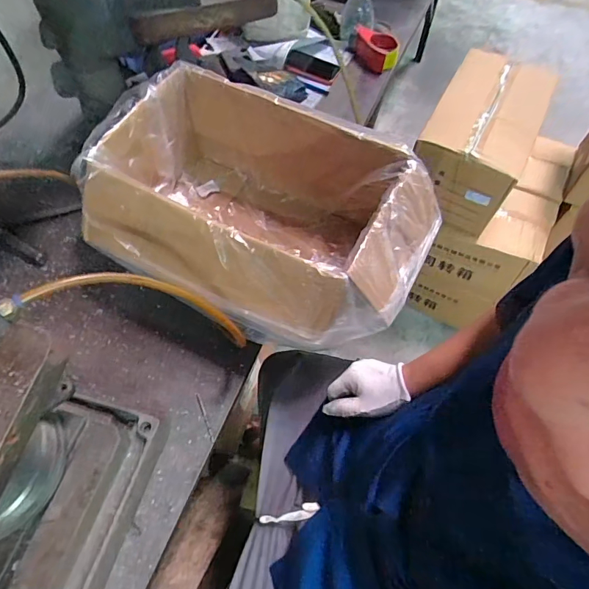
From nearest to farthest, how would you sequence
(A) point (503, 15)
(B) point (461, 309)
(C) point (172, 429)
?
(C) point (172, 429) → (B) point (461, 309) → (A) point (503, 15)

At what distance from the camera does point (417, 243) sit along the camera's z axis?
67.3cm

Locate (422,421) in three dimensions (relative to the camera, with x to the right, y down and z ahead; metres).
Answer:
(0.126, 0.125, 0.426)

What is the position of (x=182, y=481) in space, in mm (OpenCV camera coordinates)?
(-167, 278, 644)

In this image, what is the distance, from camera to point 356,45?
3.652ft

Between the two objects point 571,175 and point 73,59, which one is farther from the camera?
point 571,175

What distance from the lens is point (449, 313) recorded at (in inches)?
55.57

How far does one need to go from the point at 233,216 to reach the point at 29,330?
51.5cm

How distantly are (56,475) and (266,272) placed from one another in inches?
15.20

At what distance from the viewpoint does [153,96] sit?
0.725 metres

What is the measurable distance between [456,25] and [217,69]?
5.296 ft

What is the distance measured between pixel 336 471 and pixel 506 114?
0.914m

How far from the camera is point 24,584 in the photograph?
51.4 centimetres

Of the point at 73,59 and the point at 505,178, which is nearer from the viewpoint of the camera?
the point at 73,59

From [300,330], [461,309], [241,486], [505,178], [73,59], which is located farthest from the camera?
[461,309]

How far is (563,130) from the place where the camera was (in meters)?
1.778

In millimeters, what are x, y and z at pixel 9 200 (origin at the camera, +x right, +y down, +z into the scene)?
(-583, -191, 885)

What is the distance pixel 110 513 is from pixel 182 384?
0.206 meters

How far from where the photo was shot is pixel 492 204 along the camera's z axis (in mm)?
1030

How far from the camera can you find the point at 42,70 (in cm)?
119.3

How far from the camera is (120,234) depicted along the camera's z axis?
67.2cm

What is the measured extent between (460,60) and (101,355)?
7.118ft

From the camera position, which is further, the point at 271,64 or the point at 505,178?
the point at 271,64
